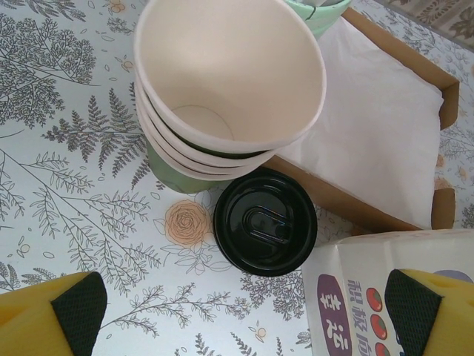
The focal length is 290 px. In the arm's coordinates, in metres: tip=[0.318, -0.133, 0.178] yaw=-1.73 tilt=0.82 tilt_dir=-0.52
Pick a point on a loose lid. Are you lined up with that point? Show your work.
Loose lid: pixel (264, 231)
Spot straight below the gripper: (174, 274)
Error right in the picture ≈ 0.075 m
Error up in the picture ≈ 0.035 m
Picture right, in the arm's axes = (cos(yaw), sin(yaw)) = (cos(-1.73), sin(-1.73)) = (-0.159, -0.987)
Picture up, in the arm's axes = (-sin(yaw), cos(yaw)) = (0.987, -0.159)
Move = error right * picture right + error up * picture up = 0.075 * (-0.159, -0.987) + 0.035 * (0.987, -0.159) = (0.023, -0.080) m
Target = tip + move = (0.318, -0.133) + (0.023, -0.080) = (0.341, -0.213) m
Distance to move = sqrt(0.023^2 + (-0.080)^2) = 0.083 m
Lined up (within 0.02 m)? 0.083 >= 0.02, so no
